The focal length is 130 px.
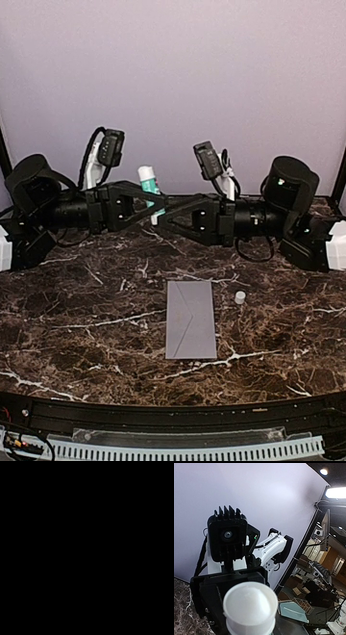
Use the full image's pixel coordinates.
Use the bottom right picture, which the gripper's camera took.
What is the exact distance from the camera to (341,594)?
4.086 metres

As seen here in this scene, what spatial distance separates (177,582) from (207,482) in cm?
54.8

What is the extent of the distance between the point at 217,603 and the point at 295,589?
3.615 metres

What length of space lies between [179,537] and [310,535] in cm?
76.9

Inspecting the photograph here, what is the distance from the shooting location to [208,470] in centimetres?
56.2

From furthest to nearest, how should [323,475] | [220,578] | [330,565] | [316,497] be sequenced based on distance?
[330,565] > [323,475] > [316,497] > [220,578]

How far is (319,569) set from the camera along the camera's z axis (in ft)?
2.281

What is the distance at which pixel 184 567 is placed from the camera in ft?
2.186

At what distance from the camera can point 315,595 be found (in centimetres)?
315.6

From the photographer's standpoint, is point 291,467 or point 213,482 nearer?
point 213,482

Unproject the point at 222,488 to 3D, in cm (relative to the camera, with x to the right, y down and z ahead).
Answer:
(-18.8, -31.4, 60.9)

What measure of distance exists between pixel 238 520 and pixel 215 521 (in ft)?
0.068

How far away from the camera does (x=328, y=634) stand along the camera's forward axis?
0.722 metres

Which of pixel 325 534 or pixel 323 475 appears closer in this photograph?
pixel 325 534

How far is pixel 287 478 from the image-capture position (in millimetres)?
671

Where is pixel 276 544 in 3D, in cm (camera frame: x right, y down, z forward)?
(5.1, -1.2, 40.8)

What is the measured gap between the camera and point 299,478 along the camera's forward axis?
2.249 ft

